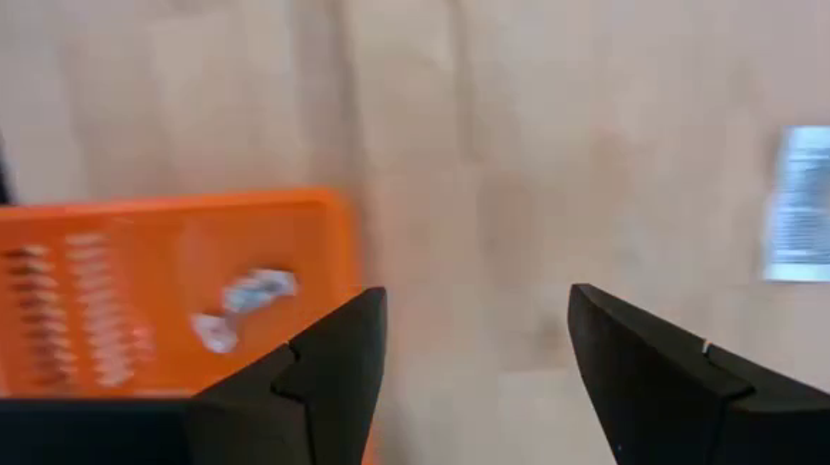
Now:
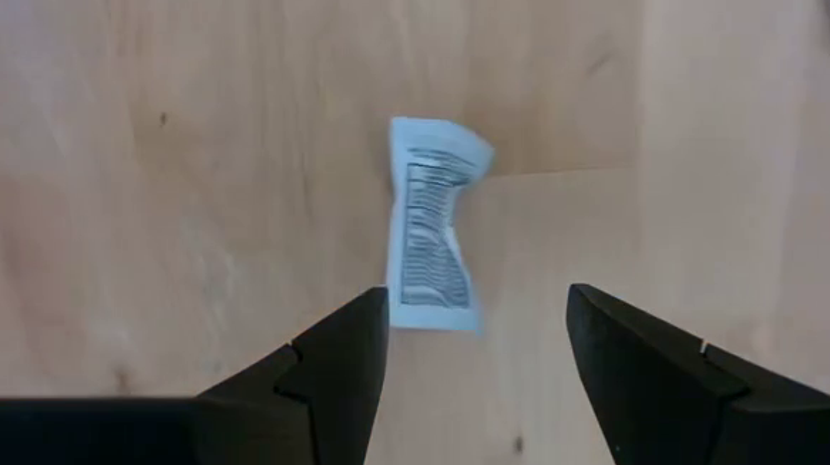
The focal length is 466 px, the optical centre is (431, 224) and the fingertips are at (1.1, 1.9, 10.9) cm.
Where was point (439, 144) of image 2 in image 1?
[827, 144]
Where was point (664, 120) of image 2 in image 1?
out of view
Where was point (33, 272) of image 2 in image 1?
[497, 245]
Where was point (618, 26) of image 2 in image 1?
out of view
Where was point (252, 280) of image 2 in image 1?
[659, 249]
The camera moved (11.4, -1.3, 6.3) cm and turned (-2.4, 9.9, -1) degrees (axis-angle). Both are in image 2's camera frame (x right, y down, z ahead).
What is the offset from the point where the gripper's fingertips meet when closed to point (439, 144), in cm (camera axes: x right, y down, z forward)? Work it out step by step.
In image 1: (827, 144)
Lens distortion: small
Without the rotation = (827, 144) rotated by (2.4, -9.9, 1) degrees = (708, 140)
Shift in x = 708 - 439 = 269 px
Pixels from centre = 708 - 431 = 277 px
Depth = (focal length * move right - pixels from centre * move ahead) / shift = (466 * 11.4 - 277 * 6.3) / 269 = (5312.4 - 1745.1) / 269 = 3567.3 / 269 = 13.3 cm
Right of the camera = (x - centre x) * depth / focal length = (439 - 431) * 13.3 / 466 = 0.2 cm
Down from the camera = (y - centre y) * depth / focal length = (144 - 224) * 13.3 / 466 = -2.3 cm
Offset = (right, down, depth) - fingertips = (0.2, -2.3, 13.3) - (1.1, 1.9, 10.9) = (-0.9, -4.2, 2.4) cm
Between the fingers? no
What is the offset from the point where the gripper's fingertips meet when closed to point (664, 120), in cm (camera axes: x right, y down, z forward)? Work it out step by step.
In image 1: out of view, so can't triangulate
Depth: about 12.9 cm
Right of the camera = (x - centre x) * depth / focal length = (664 - 431) * 12.9 / 466 = 6.5 cm
Down from the camera = (y - centre y) * depth / focal length = (120 - 224) * 12.9 / 466 = -2.9 cm
Offset = (right, down, depth) - fingertips = (6.5, -2.9, 12.9) - (1.1, 1.9, 10.9) = (5.4, -4.8, 2.0) cm
Between the fingers? no
